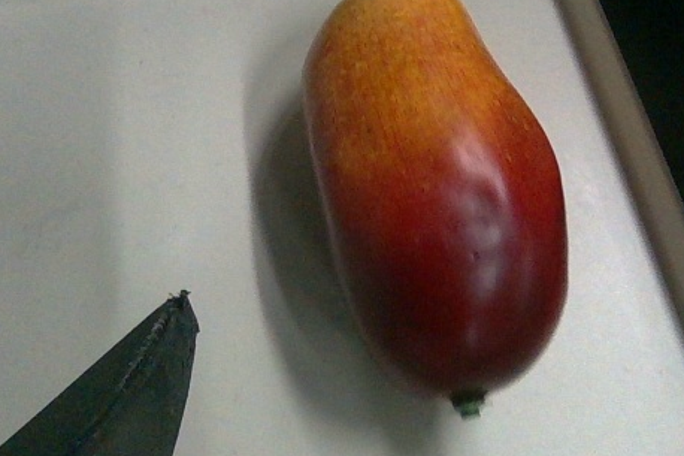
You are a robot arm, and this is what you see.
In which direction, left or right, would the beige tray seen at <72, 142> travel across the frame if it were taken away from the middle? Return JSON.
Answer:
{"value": "left"}
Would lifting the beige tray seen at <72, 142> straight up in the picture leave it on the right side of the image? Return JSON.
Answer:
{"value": "no"}
